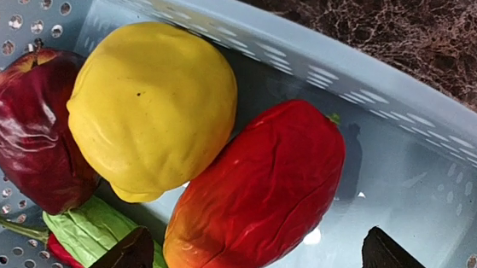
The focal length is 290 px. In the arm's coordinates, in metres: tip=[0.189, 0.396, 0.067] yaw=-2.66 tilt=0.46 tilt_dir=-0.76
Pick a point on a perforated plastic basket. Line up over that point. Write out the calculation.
Perforated plastic basket: pixel (431, 173)
Where the gripper would land: (261, 238)
Offset right in the image ≈ 0.082 m
Offset up in the image ≈ 0.011 m
Image right, in the arm's axes = (cos(yaw), sin(yaw)) = (cos(-2.66), sin(-2.66)) = (-0.886, -0.463)
Image up, in the arm's axes = (-sin(yaw), cos(yaw)) = (0.463, -0.886)
Move = offset right × image right + offset up × image up = 0.082 × (-0.886, -0.463) + 0.011 × (0.463, -0.886) = (-0.068, -0.048) m
New position = tip + move = (0.189, 0.396) + (-0.068, -0.048) = (0.121, 0.348) m
Length of the move = √((-0.068)² + (-0.048)²) = 0.083 m
Already lined up (within 0.02 m)? 0.083 ≥ 0.02, so no
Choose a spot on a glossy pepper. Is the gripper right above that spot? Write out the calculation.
Glossy pepper: pixel (264, 195)
Where the gripper would land: (261, 238)
Offset right in the image ≈ 0.001 m
Offset up in the image ≈ 0.017 m
Image right, in the arm's axes = (cos(yaw), sin(yaw)) = (cos(-2.66), sin(-2.66)) = (-0.886, -0.463)
Image up, in the arm's axes = (-sin(yaw), cos(yaw)) = (0.463, -0.886)
Move = offset right × image right + offset up × image up = 0.001 × (-0.886, -0.463) + 0.017 × (0.463, -0.886) = (0.007, -0.016) m
New position = tip + move = (0.189, 0.396) + (0.007, -0.016) = (0.196, 0.380) m
Length of the move = √(0.007² + (-0.016)²) = 0.017 m
Lined up (within 0.02 m)? 0.017 < 0.02, so yes
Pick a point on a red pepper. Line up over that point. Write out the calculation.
Red pepper: pixel (44, 235)
Where the gripper would land: (261, 238)
Offset right in the image ≈ -0.164 m
Offset up in the image ≈ -0.048 m
Image right, in the arm's axes = (cos(yaw), sin(yaw)) = (cos(-2.66), sin(-2.66)) = (-0.886, -0.463)
Image up, in the arm's axes = (-sin(yaw), cos(yaw)) = (0.463, -0.886)
Move = offset right × image right + offset up × image up = -0.164 × (-0.886, -0.463) + (-0.048) × (0.463, -0.886) = (0.123, 0.118) m
New position = tip + move = (0.189, 0.396) + (0.123, 0.118) = (0.312, 0.514) m
Length of the move = √(0.123² + 0.118²) = 0.170 m
Already lined up (within 0.02 m)? 0.170 ≥ 0.02, so no
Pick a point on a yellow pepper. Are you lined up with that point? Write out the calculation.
Yellow pepper: pixel (152, 106)
Where the gripper would land: (261, 238)
Offset right in the image ≈ -0.033 m
Offset up in the image ≈ 0.050 m
Image right, in the arm's axes = (cos(yaw), sin(yaw)) = (cos(-2.66), sin(-2.66)) = (-0.886, -0.463)
Image up, in the arm's axes = (-sin(yaw), cos(yaw)) = (0.463, -0.886)
Move = offset right × image right + offset up × image up = -0.033 × (-0.886, -0.463) + 0.050 × (0.463, -0.886) = (0.052, -0.029) m
New position = tip + move = (0.189, 0.396) + (0.052, -0.029) = (0.241, 0.367) m
Length of the move = √(0.052² + (-0.029)²) = 0.060 m
Lined up (within 0.02 m)? 0.060 ≥ 0.02, so no
